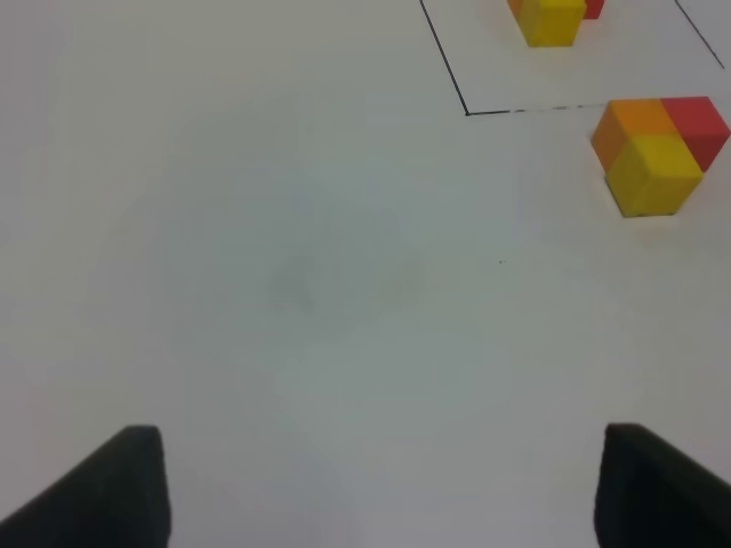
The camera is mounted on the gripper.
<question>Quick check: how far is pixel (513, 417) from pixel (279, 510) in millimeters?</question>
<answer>136</answer>
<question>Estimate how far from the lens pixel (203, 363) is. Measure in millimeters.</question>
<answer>388</answer>
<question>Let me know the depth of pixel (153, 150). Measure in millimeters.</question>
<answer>487</answer>
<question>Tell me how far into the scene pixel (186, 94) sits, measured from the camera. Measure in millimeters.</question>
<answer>526</answer>
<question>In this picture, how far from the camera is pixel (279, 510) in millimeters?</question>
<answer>342</answer>
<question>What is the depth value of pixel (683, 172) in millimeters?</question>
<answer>458</answer>
